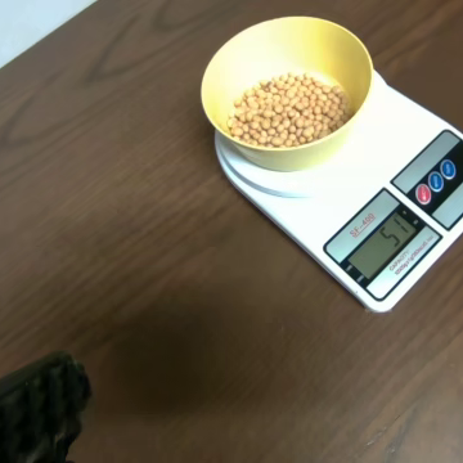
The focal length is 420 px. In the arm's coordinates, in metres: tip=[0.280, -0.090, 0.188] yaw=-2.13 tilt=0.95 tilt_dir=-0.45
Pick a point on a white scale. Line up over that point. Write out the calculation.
White scale: at (374, 210)
Going straight down, the gripper lands at: (323, 425)
Gap right in the image: about 0.043 m
Gap up in the image: about 0.141 m
Image right, in the arm's axes = (cos(yaw), sin(yaw)) = (cos(-2.13), sin(-2.13)) = (-0.531, -0.848)
Image up, in the arm's axes = (-sin(yaw), cos(yaw)) = (0.848, -0.531)
Move = gap right * image right + gap up * image up = 0.043 * (-0.531, -0.848) + 0.141 * (0.848, -0.531) = (0.097, -0.111) m
Target = tip + move = (0.280, -0.090) + (0.097, -0.111) = (0.377, -0.201) m
Distance to move = sqrt(0.097^2 + (-0.111)^2) = 0.147 m
Lined up already (within 0.02 m)? 0.147 >= 0.02, so no
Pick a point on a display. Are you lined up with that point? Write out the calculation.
Display: at (394, 233)
Going straight down, the gripper lands at: (323, 425)
Gap right in the image: about 0.055 m
Gap up in the image: about 0.123 m
Image right, in the arm's axes = (cos(yaw), sin(yaw)) = (cos(-2.13), sin(-2.13)) = (-0.531, -0.848)
Image up, in the arm's axes = (-sin(yaw), cos(yaw)) = (0.848, -0.531)
Move = gap right * image right + gap up * image up = 0.055 * (-0.531, -0.848) + 0.123 * (0.848, -0.531) = (0.075, -0.112) m
Target = tip + move = (0.280, -0.090) + (0.075, -0.112) = (0.355, -0.202) m
Distance to move = sqrt(0.075^2 + (-0.112)^2) = 0.135 m
Lined up (within 0.02 m)? 0.135 >= 0.02, so no
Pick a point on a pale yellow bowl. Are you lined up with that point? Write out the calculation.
Pale yellow bowl: at (286, 45)
Going straight down, the gripper lands at: (323, 425)
Gap right in the image: about -0.017 m
Gap up in the image: about 0.262 m
Image right, in the arm's axes = (cos(yaw), sin(yaw)) = (cos(-2.13), sin(-2.13)) = (-0.531, -0.848)
Image up, in the arm's axes = (-sin(yaw), cos(yaw)) = (0.848, -0.531)
Move = gap right * image right + gap up * image up = -0.017 * (-0.531, -0.848) + 0.262 * (0.848, -0.531) = (0.231, -0.125) m
Target = tip + move = (0.280, -0.090) + (0.231, -0.125) = (0.511, -0.215) m
Distance to move = sqrt(0.231^2 + (-0.125)^2) = 0.263 m
Lined up (within 0.02 m)? 0.263 >= 0.02, so no
